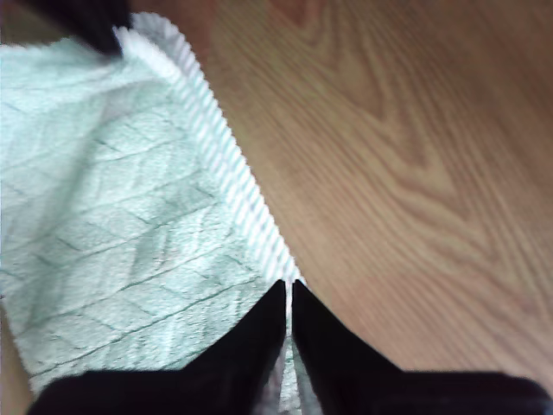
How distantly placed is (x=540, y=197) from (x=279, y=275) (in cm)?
14.5

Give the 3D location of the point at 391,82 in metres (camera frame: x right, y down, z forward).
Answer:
(0.062, -0.072, 0.221)

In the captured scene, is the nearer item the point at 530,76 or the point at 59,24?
the point at 59,24

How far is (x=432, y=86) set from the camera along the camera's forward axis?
220 millimetres

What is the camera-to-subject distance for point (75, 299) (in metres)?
0.19

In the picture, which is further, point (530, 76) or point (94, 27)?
point (530, 76)

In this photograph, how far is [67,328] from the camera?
0.19 m

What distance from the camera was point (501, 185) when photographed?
21.0 centimetres

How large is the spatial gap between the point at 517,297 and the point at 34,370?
24.2 cm

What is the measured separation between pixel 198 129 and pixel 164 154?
22mm

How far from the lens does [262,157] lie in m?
0.21

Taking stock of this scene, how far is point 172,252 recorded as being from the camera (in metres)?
0.20

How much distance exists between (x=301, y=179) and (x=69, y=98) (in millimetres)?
132

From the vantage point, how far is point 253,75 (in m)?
0.22

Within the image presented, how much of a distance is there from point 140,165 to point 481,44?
20.2 cm

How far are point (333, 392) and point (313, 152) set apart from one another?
15.8cm

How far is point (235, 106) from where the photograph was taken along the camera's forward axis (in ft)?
0.72

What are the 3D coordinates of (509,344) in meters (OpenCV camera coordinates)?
(0.113, 0.067, 0.195)

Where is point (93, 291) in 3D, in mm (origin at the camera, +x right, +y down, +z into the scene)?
(-93, 41, 194)

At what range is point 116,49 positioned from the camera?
7.66 inches
